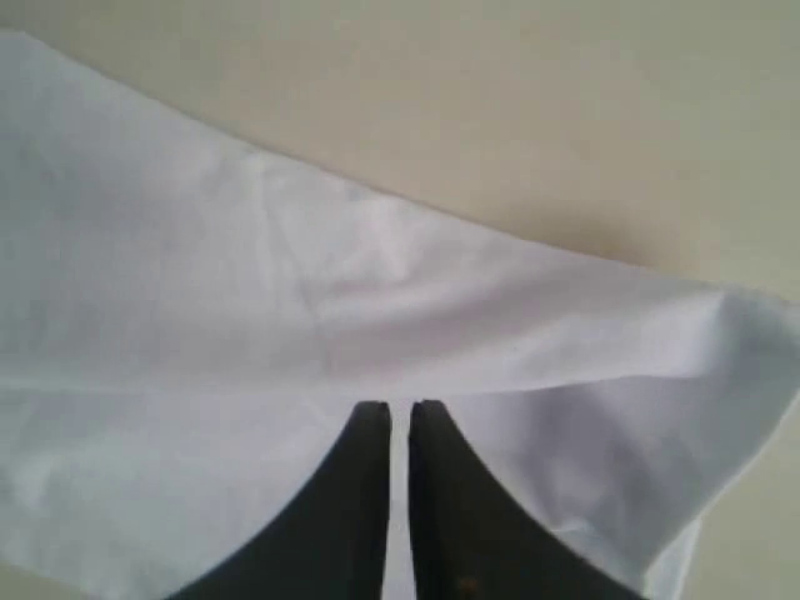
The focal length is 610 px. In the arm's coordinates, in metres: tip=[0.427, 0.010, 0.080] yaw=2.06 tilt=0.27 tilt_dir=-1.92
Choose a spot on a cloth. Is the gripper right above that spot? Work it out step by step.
Cloth: at (209, 293)
Spot straight below the gripper: (445, 320)
Offset right in the picture ≈ -0.091 m
Offset up in the picture ≈ 0.005 m
Picture right, in the arm's axes = (cos(yaw), sin(yaw)) = (cos(2.06), sin(2.06)) = (-0.470, 0.883)
Picture up, in the arm's axes = (-sin(yaw), cos(yaw)) = (-0.883, -0.470)
Move = offset right × picture right + offset up × picture up = -0.091 × (-0.470, 0.883) + 0.005 × (-0.883, -0.470) = (0.038, -0.083) m
New position = tip + move = (0.427, 0.010) + (0.038, -0.083) = (0.465, -0.073) m
Length of the move = √(0.038² + (-0.083)²) = 0.091 m
Lined up (within 0.02 m)? 0.091 ≥ 0.02, so no
